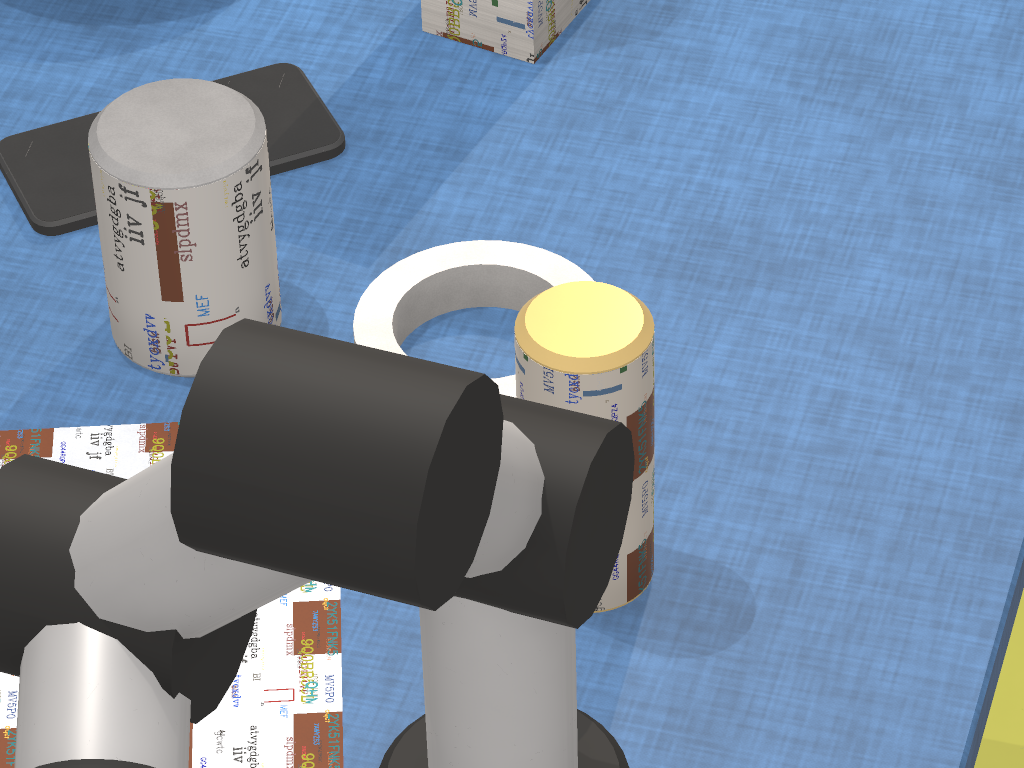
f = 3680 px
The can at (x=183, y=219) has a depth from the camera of 151 centimeters.
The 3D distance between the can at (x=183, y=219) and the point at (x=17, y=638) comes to 37 centimeters.
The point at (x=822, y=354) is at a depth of 158 centimeters.
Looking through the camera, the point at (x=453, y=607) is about 126 centimeters away.
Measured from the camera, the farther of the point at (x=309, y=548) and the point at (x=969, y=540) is the point at (x=969, y=540).
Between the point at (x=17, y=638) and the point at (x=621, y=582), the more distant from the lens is the point at (x=621, y=582).
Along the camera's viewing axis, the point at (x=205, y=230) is 152 centimeters out.
